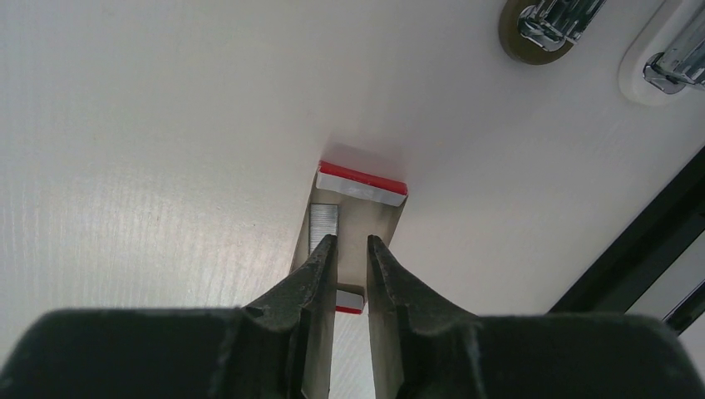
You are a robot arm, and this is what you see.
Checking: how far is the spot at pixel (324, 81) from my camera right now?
132 mm
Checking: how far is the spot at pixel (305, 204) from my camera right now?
154 mm
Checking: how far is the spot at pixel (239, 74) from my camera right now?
130 mm
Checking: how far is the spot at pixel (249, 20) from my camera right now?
122 mm
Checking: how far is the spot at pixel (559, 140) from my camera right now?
148 mm
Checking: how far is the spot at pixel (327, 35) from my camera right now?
126 mm
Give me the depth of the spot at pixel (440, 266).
173 mm
